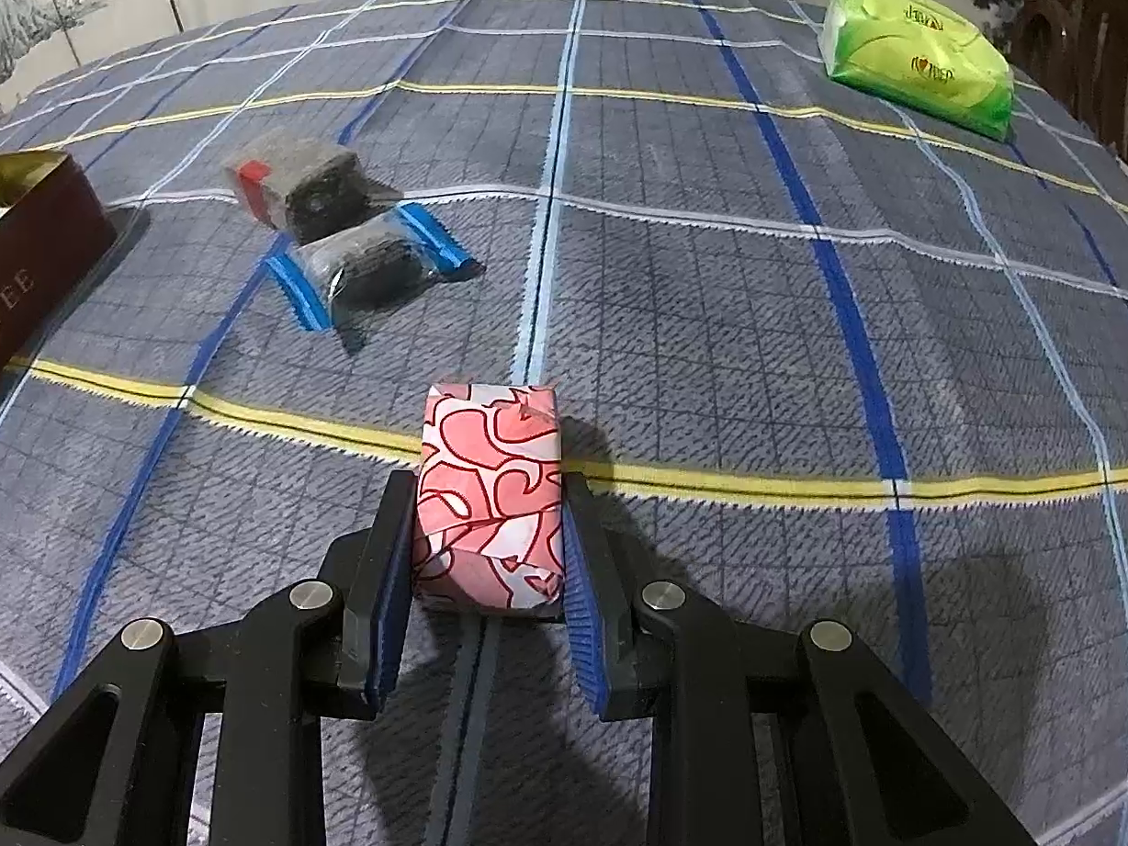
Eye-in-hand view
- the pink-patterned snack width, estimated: 0.03m
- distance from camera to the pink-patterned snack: 0.10m
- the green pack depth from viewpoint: 0.24m
